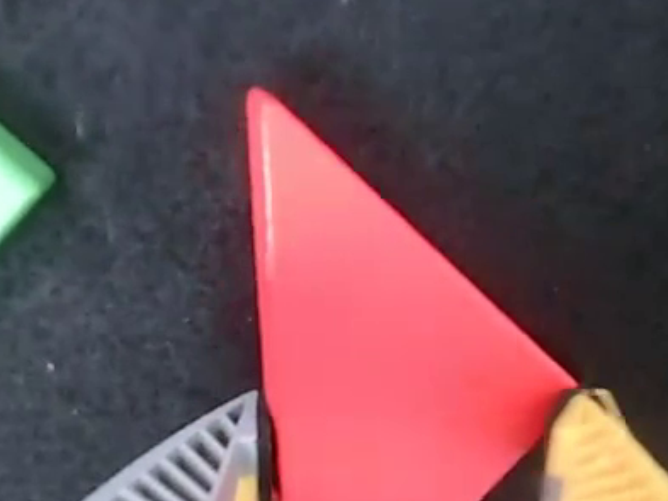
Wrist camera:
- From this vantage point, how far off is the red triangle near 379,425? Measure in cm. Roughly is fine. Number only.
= 11
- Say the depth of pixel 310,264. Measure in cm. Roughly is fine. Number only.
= 10
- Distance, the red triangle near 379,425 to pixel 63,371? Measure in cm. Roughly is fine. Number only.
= 5
